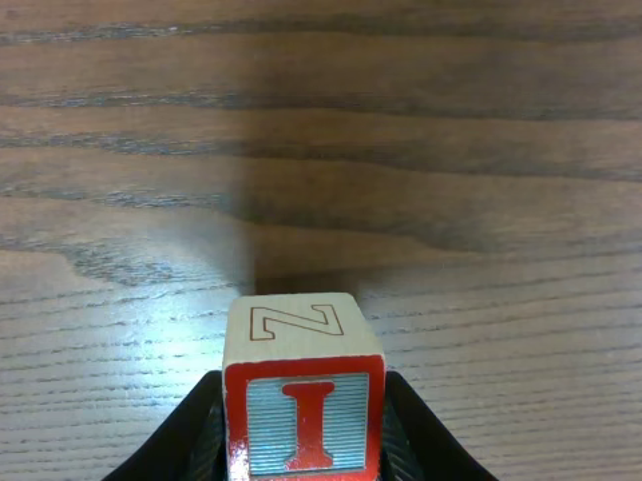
Of the wooden block and the point at (x=113, y=301), which sits deeper in the scene? It may not be in the frame, in which case answer N/A. The point at (x=113, y=301).
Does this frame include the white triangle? No.
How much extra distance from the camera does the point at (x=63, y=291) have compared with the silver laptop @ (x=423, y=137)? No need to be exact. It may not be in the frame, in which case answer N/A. N/A
Is the point at (x=353, y=442) less than 4 centimeters out from the lens? No.
